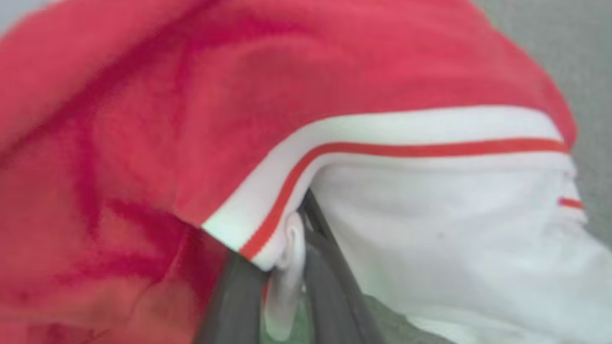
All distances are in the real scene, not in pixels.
For the log: distance between the point at 585,44 and the point at 601,162?
About 8.3 cm apart.

distance from camera to the point at 601,162?
Its depth is about 15.8 cm.

At what distance from the camera does the point at 551,56 appear?
Around 18.4 cm.

does the point at 611,42 sit further than 30 cm away from the lens
No

Estimate the true distance between the point at 611,42 and the point at 610,116.
My estimate is 6.2 cm.

Find the distance between the point at 585,44 and the camera.
Estimated at 18.8 cm.

How much distance separates the camera from the point at 610,116?
I'd say 16.8 cm.

